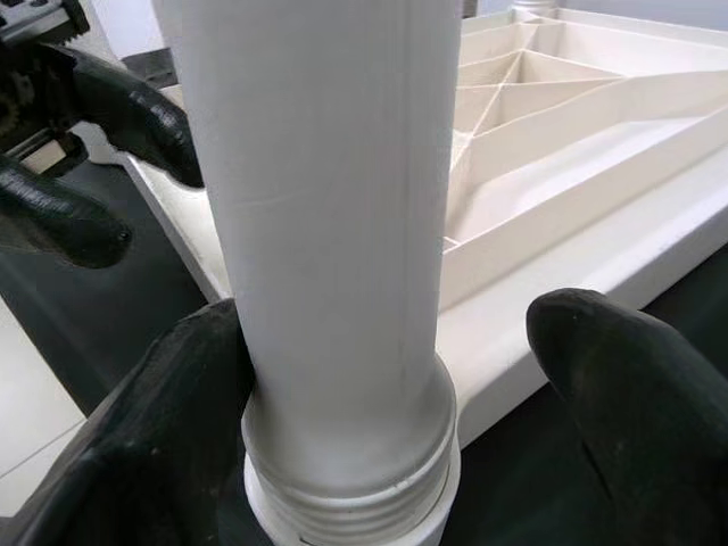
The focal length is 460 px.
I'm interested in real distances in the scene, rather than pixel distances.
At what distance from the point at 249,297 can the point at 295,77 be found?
34 mm

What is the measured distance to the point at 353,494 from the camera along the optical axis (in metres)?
0.085

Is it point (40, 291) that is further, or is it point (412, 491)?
point (40, 291)

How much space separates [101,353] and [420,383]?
200mm

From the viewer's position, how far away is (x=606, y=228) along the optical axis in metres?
0.210

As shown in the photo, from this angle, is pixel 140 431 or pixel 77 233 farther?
pixel 77 233

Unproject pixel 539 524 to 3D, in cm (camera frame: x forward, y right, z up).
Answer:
(14.3, 5.5, -8.0)

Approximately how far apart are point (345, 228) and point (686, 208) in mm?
219

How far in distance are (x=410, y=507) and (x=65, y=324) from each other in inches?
9.05

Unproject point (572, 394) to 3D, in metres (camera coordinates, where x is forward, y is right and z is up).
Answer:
(0.082, 0.038, -0.022)

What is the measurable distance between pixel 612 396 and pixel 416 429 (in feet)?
0.114

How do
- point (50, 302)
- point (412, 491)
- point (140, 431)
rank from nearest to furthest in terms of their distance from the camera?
point (140, 431), point (412, 491), point (50, 302)

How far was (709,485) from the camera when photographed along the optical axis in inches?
2.18

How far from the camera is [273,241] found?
6.3cm

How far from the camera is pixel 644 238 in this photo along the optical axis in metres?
0.199

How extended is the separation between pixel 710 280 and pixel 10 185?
29.1 cm

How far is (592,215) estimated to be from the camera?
0.692 ft

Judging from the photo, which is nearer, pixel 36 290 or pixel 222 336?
pixel 222 336

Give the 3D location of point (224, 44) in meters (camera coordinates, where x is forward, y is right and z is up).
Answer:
(0.054, -0.016, 0.027)

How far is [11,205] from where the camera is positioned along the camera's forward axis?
0.398 ft

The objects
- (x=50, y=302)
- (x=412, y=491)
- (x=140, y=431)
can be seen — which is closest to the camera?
(x=140, y=431)

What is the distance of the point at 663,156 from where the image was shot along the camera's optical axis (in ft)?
0.756

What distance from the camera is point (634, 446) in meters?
0.066
